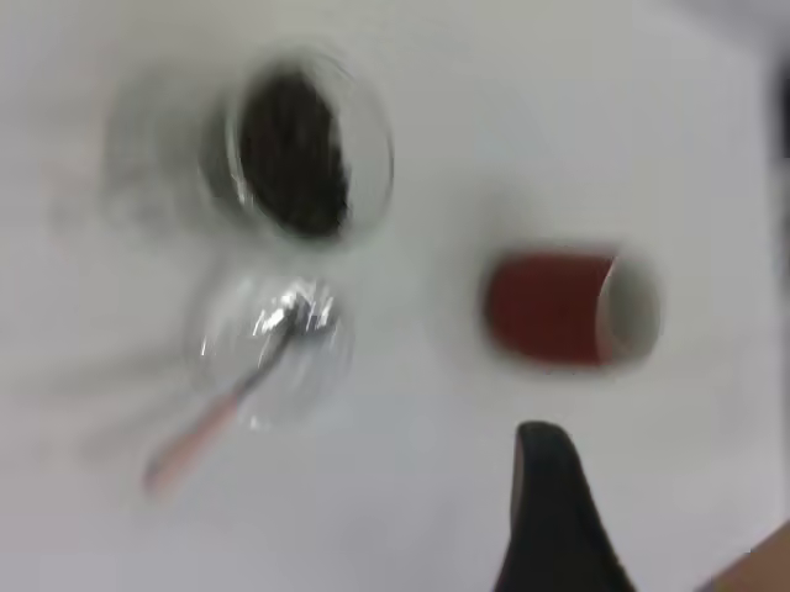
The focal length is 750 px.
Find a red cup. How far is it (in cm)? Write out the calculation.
Location: (580, 308)
Edge pixels: (484, 308), (658, 308)
Span in pixels = 658 - 484 = 174 px
Actual span ~ 11.4 cm
Distance = focal length * actual span / span in pixels = 750 * 11.4 / 174 = 49.1 cm
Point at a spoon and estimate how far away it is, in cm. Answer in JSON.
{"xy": [300, 320], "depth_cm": 39.3}
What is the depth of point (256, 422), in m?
0.38
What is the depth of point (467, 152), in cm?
49.1
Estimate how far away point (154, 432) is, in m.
0.34
